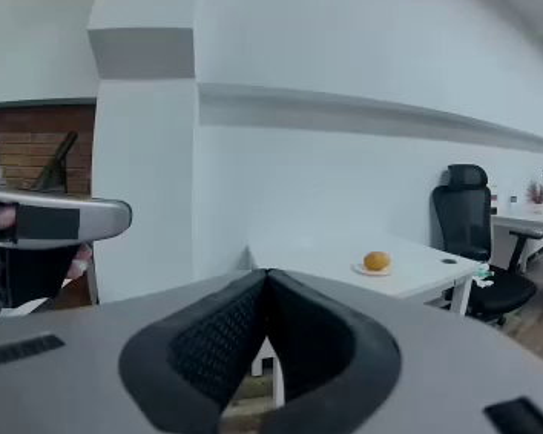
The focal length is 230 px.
Let me check the distance from pixel x=152, y=321 to the food near x=376, y=263. In cm, please. Answer in JSON. Answer: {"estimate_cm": 83.4}
